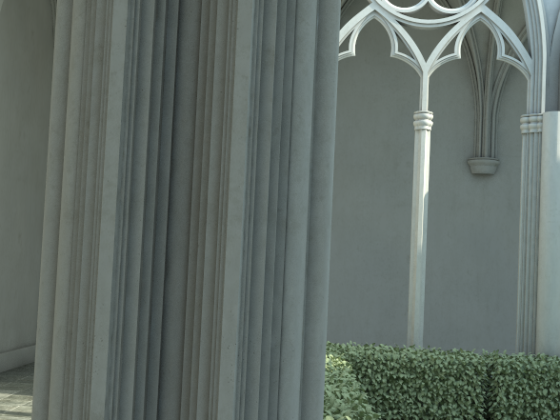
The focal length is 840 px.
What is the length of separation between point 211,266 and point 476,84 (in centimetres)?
1372

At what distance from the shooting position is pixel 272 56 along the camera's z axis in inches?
111

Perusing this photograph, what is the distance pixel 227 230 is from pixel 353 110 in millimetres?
13339

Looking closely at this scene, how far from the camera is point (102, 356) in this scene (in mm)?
2677

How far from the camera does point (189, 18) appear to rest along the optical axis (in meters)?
2.97

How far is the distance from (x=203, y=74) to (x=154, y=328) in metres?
0.89

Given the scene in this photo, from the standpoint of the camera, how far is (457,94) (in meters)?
15.8

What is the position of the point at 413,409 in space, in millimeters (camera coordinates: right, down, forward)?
(1624, 2424, 10355)

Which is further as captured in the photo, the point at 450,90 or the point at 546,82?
the point at 450,90

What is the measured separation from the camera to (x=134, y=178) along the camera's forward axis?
9.17ft

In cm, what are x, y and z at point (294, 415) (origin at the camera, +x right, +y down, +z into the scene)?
(5, 70, 286)

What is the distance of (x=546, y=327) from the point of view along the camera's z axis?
36.1ft

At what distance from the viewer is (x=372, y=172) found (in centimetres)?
1571

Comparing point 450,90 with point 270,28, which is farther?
point 450,90

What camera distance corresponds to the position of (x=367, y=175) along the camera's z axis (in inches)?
619

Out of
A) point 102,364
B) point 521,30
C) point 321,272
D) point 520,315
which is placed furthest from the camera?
point 521,30

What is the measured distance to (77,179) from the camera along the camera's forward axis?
9.51 ft

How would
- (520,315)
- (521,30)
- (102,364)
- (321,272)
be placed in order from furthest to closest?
(521,30)
(520,315)
(321,272)
(102,364)

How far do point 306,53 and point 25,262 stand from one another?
12415mm

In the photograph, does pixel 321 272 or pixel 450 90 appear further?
pixel 450 90

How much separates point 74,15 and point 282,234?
3.54ft

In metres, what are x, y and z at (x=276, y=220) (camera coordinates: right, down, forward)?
(-0.01, 0.04, 2.87)

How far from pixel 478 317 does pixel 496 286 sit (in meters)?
0.66
